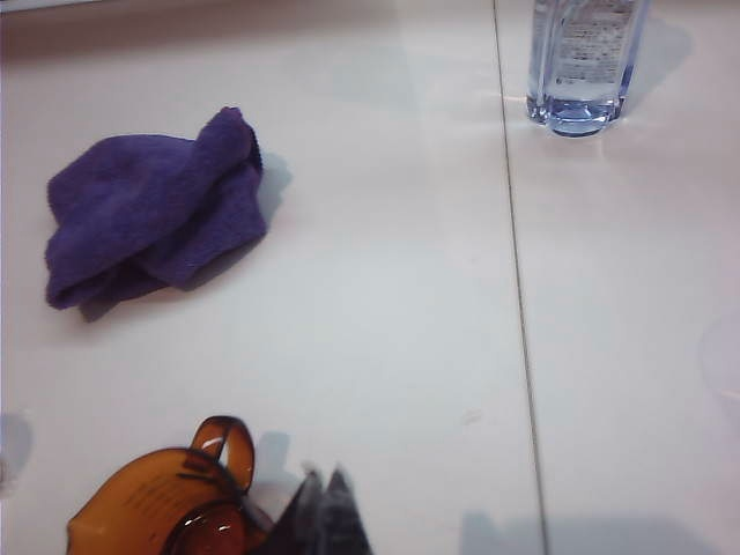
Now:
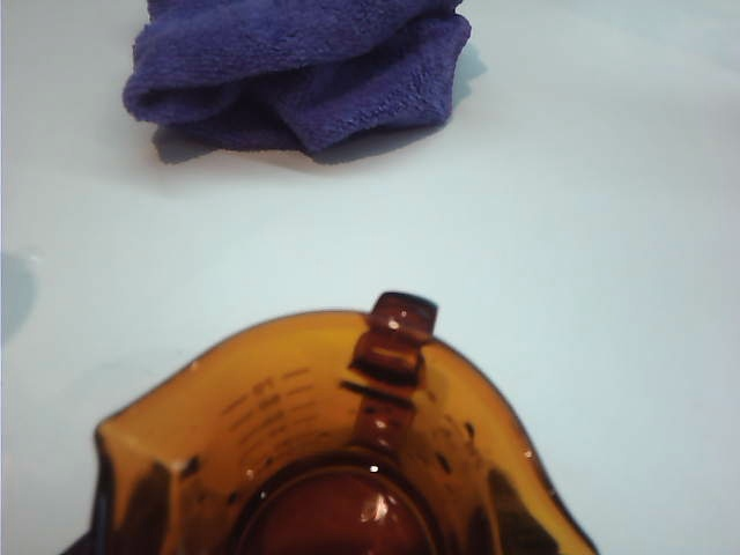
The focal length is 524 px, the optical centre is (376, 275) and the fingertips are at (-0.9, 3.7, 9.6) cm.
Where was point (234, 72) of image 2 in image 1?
[106, 263]
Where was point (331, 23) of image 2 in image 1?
[155, 216]
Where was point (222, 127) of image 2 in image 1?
[117, 288]
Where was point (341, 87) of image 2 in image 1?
[181, 243]
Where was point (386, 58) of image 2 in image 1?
[204, 215]
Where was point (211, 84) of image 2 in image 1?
[95, 274]
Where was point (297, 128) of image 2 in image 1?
[161, 278]
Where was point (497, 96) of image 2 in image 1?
[300, 198]
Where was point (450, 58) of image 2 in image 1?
[247, 200]
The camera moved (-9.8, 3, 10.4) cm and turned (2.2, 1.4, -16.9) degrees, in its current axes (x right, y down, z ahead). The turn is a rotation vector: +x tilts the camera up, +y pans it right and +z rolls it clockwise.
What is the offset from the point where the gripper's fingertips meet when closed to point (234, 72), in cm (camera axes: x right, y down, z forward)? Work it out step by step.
Match in image 1: (106, 263)
Lens distortion: small
Corrected for the turn = (106, 263) rotated by (-2.2, -1.4, 16.9) degrees = (103, 202)
Parallax in x = 103 - 234 = -131 px
Pixels from centre = 103 - 376 = -273 px
Depth = (focal length * move right - pixels from centre * move ahead) / parallax = (524 * (-9.8) - (-273) * 10.4) / (-131) = (-5135.2 - (-2839.2)) / (-131) = -2296 / (-131) = 17.5 cm
Right of the camera = (x - centre x) * depth / focal length = (234 - 376) * 17.5 / 524 = -4.7 cm
Down from the camera = (y - centre y) * depth / focal length = (72 - 275) * 17.5 / 524 = -6.8 cm
Offset = (right, down, depth) - fingertips = (-4.7, -6.8, 17.5) - (-0.9, 3.7, 9.6) = (-3.8, -10.5, 7.9) cm
Between the fingers? no
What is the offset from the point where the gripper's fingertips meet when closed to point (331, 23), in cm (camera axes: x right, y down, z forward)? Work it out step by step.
Match in image 1: (155, 216)
Lens distortion: small
Corrected for the turn = (155, 216) rotated by (-2.2, -1.4, 16.9) degrees = (165, 172)
Parallax in x = 165 - 331 = -166 px
Pixels from centre = 165 - 376 = -211 px
Depth = (focal length * move right - pixels from centre * move ahead) / parallax = (524 * (-9.8) - (-211) * 10.4) / (-166) = (-5135.2 - (-2194.4)) / (-166) = -2940.8 / (-166) = 17.7 cm
Right of the camera = (x - centre x) * depth / focal length = (331 - 376) * 17.7 / 524 = -1.5 cm
Down from the camera = (y - centre y) * depth / focal length = (23 - 275) * 17.7 / 524 = -8.5 cm
Offset = (right, down, depth) - fingertips = (-1.5, -8.5, 17.7) - (-0.9, 3.7, 9.6) = (-0.6, -12.2, 8.1) cm
Between the fingers? no
